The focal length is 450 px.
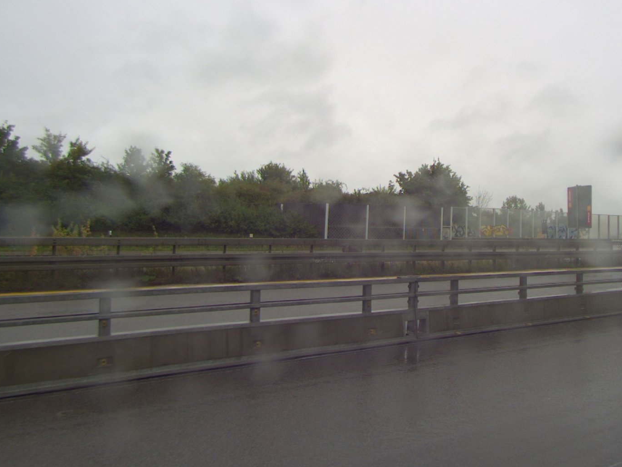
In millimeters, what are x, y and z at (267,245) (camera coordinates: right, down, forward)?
(-1258, 361, 13489)

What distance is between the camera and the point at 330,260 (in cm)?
1419

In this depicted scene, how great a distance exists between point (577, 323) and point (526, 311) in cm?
136

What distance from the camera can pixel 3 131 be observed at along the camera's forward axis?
3394 centimetres

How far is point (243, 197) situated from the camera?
4124 cm

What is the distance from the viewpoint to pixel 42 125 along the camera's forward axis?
34552mm

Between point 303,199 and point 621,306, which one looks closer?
point 621,306

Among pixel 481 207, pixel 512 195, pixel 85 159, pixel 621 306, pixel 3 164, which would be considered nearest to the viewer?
pixel 621 306

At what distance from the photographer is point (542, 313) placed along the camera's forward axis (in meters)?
6.96

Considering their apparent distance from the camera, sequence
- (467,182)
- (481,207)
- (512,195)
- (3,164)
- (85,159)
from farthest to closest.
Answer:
(512,195), (467,182), (481,207), (85,159), (3,164)

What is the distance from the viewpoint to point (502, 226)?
46.4m

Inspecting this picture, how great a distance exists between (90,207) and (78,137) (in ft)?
20.1

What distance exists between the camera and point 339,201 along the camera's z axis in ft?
132

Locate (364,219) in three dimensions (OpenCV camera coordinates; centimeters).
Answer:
(499, -126, 4101)

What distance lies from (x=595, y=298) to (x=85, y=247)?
39.8ft

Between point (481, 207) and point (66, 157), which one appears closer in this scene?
point (66, 157)

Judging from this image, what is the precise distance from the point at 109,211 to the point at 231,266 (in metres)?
25.4

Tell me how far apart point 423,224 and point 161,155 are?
24.3 metres

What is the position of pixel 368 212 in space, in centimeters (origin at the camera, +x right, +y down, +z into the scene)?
(536, -189, 4125)

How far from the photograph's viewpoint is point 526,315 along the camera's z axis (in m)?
6.99

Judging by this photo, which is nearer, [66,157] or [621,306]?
[621,306]

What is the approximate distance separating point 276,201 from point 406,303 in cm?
3466

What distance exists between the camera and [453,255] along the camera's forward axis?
15881 millimetres
